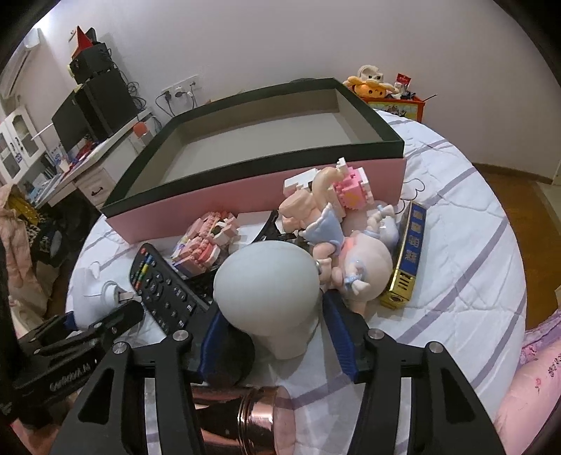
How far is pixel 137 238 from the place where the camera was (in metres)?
0.20

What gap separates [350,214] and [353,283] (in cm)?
5.4

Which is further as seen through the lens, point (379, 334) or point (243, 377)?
point (243, 377)

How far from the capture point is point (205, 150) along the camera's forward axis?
293 millimetres

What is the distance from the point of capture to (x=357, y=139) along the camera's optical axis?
218 mm

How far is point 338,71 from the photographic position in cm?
79.9

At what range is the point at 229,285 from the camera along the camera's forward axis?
83 mm

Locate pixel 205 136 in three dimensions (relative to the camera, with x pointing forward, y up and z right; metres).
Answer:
(0.325, 0.178, -0.120)

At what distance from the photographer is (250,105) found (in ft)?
0.97

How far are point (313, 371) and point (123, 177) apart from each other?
0.27 meters

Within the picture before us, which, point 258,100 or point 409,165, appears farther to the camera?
point 258,100

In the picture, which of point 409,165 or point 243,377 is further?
point 409,165

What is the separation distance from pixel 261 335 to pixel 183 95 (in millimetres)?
1288

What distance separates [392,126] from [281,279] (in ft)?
0.91

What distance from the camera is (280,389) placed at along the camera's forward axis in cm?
8.5

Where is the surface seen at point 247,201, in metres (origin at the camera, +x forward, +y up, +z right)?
(0.160, 0.030, -0.022)

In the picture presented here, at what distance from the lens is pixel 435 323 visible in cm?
9.8
